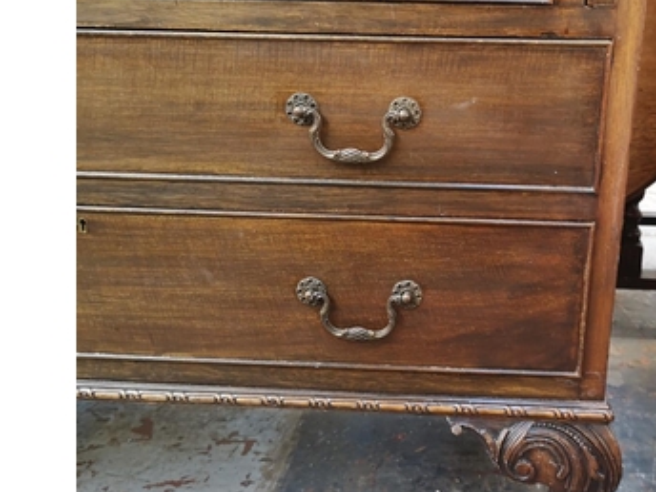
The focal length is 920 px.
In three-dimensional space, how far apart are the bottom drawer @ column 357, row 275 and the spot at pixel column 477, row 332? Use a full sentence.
The 3D distance between the bottom drawer @ column 357, row 275 and the spot at pixel column 477, row 332 comes to 4.6 inches.
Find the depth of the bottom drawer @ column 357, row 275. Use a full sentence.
The camera is separated from the bottom drawer @ column 357, row 275 by 31.7 inches.
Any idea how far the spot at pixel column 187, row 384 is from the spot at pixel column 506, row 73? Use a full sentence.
The direct distance between the spot at pixel column 187, row 384 and the spot at pixel column 506, row 73 works out to 16.1 inches.
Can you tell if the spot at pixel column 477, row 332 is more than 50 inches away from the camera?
No
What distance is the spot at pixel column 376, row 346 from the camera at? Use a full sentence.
The z-distance from the camera to the spot at pixel column 376, row 346 is 32.4 inches.
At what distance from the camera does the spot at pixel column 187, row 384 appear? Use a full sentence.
The camera sees the spot at pixel column 187, row 384 at a depth of 33.5 inches.
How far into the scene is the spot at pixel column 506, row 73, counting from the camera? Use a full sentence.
Relative to the camera, the spot at pixel column 506, row 73 sits at a depth of 29.5 inches.
